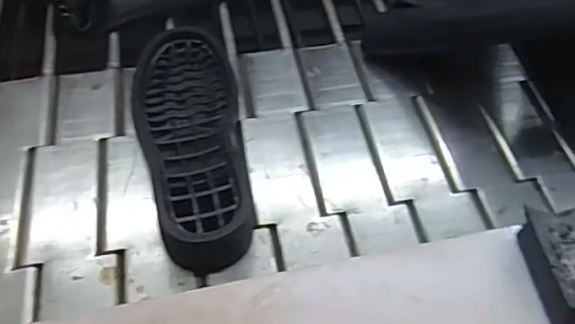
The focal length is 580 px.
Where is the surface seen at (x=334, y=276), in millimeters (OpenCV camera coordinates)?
(35, 82, 419)

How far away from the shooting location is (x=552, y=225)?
1.341ft

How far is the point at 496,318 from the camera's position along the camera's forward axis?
402 millimetres

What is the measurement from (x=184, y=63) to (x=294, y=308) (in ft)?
1.06

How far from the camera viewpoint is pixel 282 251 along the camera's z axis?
496 millimetres

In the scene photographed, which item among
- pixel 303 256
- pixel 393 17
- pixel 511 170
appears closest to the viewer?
pixel 303 256

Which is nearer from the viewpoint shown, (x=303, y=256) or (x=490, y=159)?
(x=303, y=256)

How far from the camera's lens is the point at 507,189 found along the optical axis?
21.37 inches

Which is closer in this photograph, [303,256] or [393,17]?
[303,256]

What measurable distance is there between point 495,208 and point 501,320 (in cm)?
14.6

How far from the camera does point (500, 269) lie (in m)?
0.42

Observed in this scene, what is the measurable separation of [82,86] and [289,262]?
0.30 meters

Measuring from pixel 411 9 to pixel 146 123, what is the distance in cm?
34.0

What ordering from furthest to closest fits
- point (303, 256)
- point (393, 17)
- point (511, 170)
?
point (393, 17) → point (511, 170) → point (303, 256)

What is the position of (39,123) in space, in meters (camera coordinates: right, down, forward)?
(-0.244, -0.038, 0.584)

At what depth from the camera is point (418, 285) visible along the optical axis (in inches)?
16.21

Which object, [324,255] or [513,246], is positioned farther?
[324,255]

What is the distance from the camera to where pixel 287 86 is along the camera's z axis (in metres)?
0.62

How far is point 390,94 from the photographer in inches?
24.31

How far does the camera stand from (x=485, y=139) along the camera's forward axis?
0.58 m

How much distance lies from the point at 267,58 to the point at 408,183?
0.723 feet

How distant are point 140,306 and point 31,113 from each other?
280 millimetres

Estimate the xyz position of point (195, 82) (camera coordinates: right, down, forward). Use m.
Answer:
(-0.097, -0.084, 0.613)
